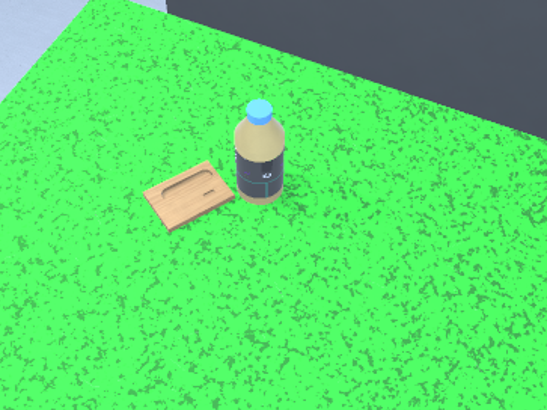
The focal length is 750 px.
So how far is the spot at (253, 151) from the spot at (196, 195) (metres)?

0.127 m

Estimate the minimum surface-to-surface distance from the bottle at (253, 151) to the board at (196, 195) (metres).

0.008 m

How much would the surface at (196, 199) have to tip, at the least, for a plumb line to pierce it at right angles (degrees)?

1 deg

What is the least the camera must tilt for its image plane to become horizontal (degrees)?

35 deg

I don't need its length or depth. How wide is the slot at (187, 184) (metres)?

0.022 m

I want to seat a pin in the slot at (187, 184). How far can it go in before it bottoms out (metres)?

0.006 m

